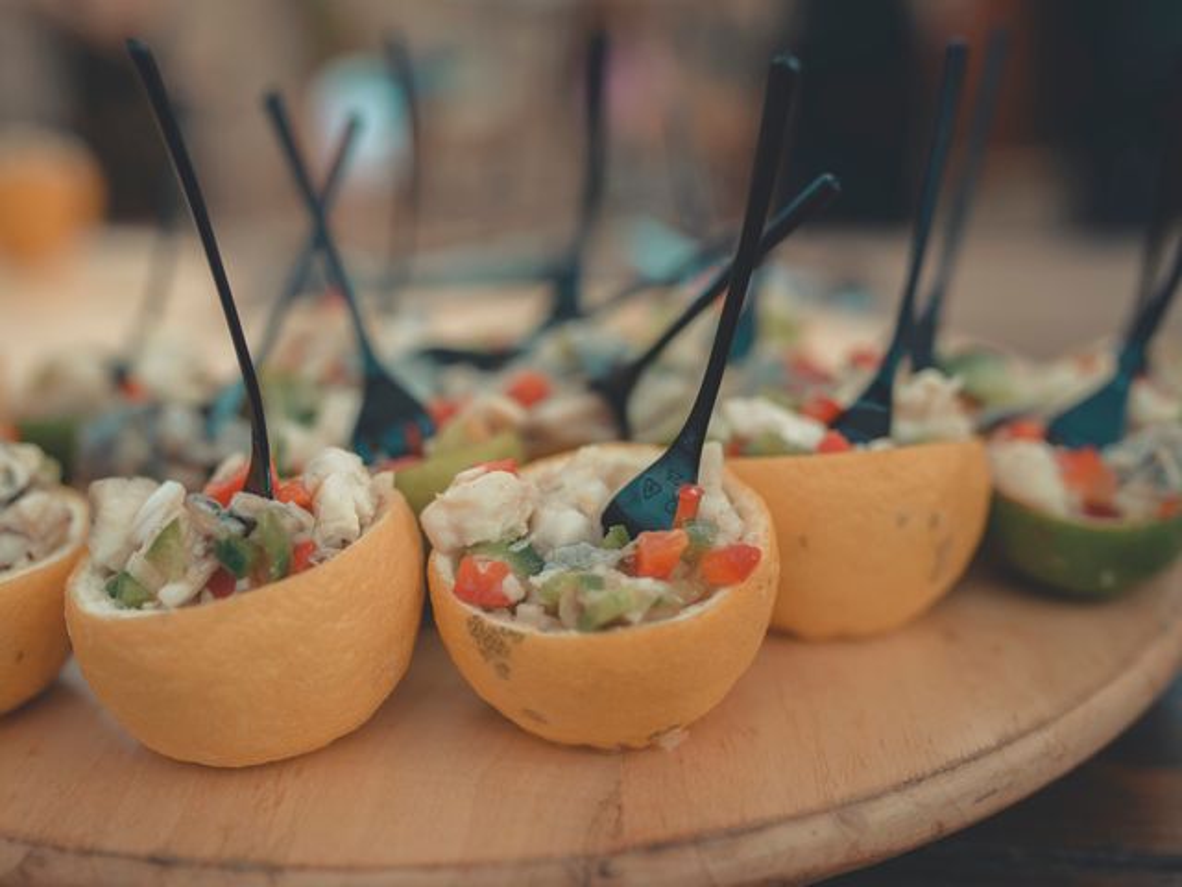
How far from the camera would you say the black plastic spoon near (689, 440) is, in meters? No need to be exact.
0.37 meters.
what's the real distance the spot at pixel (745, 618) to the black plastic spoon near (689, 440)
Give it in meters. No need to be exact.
0.04 meters.
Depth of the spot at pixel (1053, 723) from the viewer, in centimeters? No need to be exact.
38 centimeters.
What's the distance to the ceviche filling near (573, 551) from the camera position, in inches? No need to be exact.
14 inches.
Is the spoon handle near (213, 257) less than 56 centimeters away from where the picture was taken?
Yes.
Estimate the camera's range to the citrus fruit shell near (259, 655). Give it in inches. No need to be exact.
14 inches.
